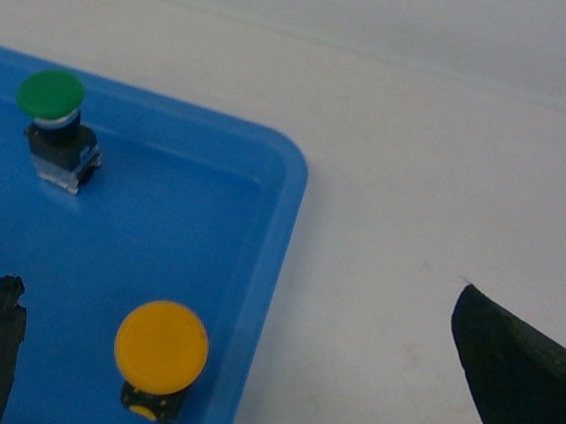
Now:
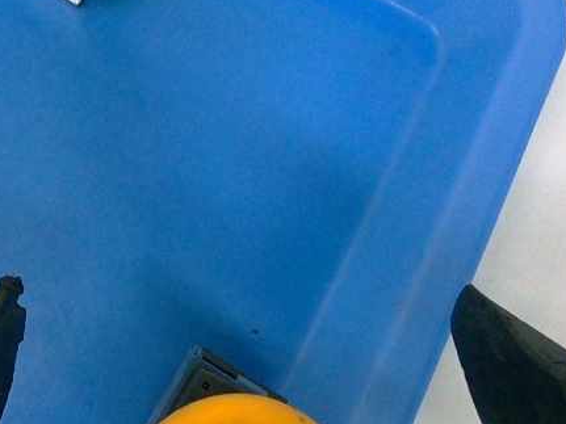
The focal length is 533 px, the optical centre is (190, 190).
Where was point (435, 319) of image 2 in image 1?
[260, 301]
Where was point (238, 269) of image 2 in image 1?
hidden
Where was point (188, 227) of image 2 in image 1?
[142, 290]
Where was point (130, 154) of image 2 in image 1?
[109, 259]
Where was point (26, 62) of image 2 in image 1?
[52, 223]
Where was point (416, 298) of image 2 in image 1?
[251, 294]
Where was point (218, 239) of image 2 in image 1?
[159, 293]
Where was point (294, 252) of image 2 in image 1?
[199, 295]
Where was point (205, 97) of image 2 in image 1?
[145, 228]
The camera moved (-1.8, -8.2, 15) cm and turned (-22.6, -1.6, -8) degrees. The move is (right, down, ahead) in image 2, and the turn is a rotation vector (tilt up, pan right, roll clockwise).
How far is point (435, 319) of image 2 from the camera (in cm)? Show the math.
Match in image 1: (260, 301)
Lens distortion: small
With the camera's turn undone = (260, 301) rotated by (22.6, 1.6, 8) degrees = (274, 98)
Disparity in y = 98 - 319 = -221 px
Pixels from centre = 98 - 190 = -92 px
Depth = (focal length × move down - pixels from centre × move ahead) / disparity = (533 × (-8.2) - (-92) × 15) / (-221) = (-4370.6 - (-1380)) / (-221) = -2990.6 / (-221) = 13.5 cm
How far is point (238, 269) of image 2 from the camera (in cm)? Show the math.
Match in image 1: hidden, so can't triangulate
Depth ≈ 16.2 cm
